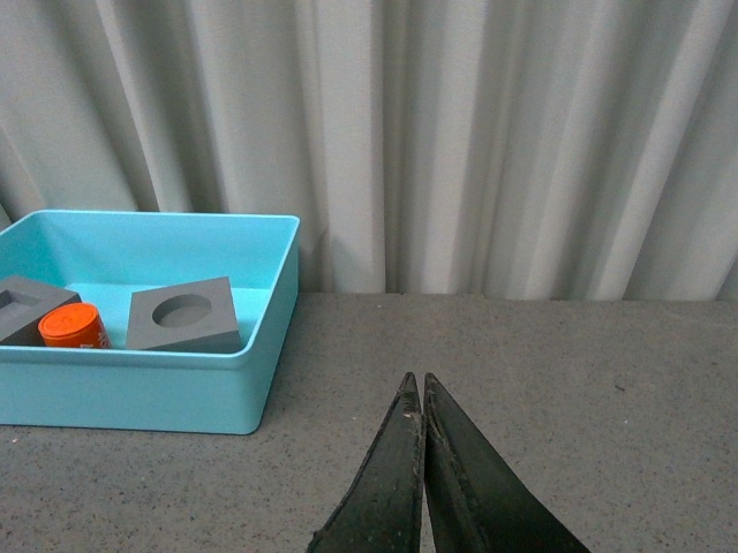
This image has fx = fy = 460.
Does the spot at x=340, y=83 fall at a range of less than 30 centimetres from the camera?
no
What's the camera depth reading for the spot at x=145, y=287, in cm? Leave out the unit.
58.5
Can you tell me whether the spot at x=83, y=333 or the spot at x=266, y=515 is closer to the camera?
spot at x=266, y=515
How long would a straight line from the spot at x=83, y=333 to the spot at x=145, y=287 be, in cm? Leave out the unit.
20.2
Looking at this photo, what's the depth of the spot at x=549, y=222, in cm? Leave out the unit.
53.2
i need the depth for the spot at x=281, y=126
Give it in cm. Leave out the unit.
50.2
